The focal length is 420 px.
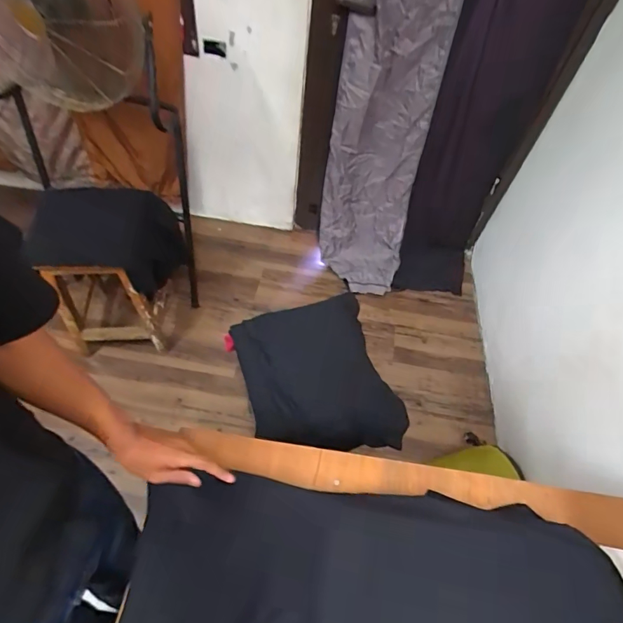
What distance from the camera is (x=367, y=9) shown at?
1.278m

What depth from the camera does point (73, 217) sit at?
1663 millimetres

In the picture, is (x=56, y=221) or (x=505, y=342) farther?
(x=505, y=342)

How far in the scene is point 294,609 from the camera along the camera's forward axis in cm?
62.1

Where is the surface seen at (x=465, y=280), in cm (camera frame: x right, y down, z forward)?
(81.4, -16.7, 221.7)

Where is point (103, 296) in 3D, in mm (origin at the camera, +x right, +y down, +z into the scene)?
(-892, -64, 1793)

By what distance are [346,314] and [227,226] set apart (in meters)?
1.095

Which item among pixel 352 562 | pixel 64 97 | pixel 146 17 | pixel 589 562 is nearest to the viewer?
pixel 589 562

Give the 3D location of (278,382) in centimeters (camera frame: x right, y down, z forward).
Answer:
(-8.3, 18.0, 106.1)

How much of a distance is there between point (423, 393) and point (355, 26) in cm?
131.7

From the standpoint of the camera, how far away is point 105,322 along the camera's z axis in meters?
1.674

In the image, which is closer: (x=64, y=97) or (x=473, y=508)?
(x=473, y=508)

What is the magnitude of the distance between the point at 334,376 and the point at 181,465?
1.701 ft

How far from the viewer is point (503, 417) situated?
1950 millimetres

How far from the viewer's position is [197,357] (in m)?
1.685

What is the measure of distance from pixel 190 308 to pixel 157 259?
265 mm

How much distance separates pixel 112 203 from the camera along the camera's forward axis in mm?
1590

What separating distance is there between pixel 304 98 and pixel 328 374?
42.56 inches

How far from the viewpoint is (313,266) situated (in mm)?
2051

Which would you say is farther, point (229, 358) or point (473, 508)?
point (229, 358)

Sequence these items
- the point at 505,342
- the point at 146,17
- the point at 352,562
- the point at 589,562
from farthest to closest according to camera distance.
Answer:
the point at 505,342
the point at 146,17
the point at 352,562
the point at 589,562

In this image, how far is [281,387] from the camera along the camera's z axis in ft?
3.457

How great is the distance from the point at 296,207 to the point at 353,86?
0.674m
